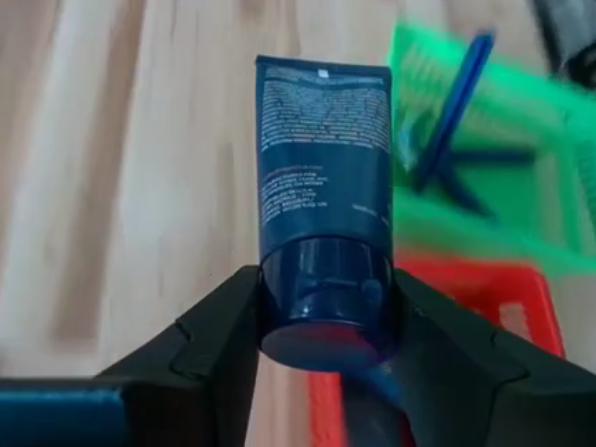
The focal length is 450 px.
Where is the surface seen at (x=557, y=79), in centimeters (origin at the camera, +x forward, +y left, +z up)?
(37.5, -21.5, 11.9)

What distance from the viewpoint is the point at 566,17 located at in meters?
0.41

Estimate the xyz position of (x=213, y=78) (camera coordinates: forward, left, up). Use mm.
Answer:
(262, 50, 86)

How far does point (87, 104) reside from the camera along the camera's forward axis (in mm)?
229

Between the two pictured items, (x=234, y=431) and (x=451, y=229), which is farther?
(x=451, y=229)

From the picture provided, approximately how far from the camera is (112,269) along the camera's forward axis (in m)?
0.20

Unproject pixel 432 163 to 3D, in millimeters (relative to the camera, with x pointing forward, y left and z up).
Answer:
(261, -77, 34)

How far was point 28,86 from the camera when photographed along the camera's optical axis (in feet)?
0.73

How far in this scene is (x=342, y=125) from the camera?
0.382 feet

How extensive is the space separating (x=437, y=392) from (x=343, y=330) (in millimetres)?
19

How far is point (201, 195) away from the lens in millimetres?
233

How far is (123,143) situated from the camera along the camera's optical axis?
0.749ft

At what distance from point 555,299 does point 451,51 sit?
0.544 feet

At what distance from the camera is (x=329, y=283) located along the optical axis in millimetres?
87

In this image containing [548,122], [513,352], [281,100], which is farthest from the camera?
[548,122]

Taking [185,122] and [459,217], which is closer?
[459,217]

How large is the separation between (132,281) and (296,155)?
0.13 metres

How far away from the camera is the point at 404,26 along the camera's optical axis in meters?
0.25

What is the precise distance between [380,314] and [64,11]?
25.4 cm

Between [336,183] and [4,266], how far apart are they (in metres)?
0.17

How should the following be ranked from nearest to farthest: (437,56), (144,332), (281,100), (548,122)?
(281,100)
(144,332)
(437,56)
(548,122)

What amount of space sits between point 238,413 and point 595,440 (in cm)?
5.5

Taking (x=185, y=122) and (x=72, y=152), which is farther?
(x=185, y=122)
